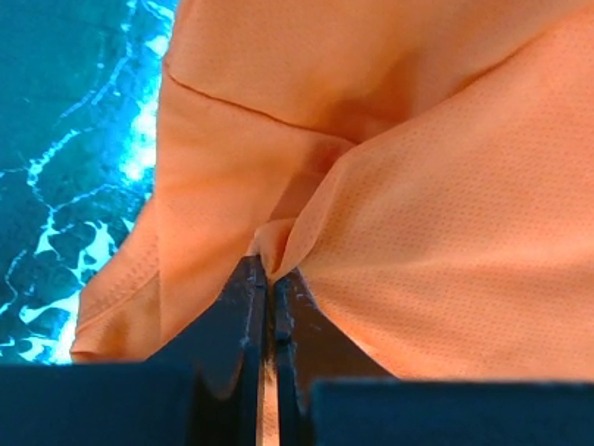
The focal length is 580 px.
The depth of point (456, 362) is 154 millimeters.
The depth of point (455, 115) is 121 millimeters.
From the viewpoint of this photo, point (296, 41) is 125 millimeters away.
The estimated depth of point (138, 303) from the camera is 169 millimeters.
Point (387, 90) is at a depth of 130 millimeters.
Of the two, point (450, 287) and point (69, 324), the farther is point (69, 324).
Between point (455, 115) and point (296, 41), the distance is 38 millimeters.
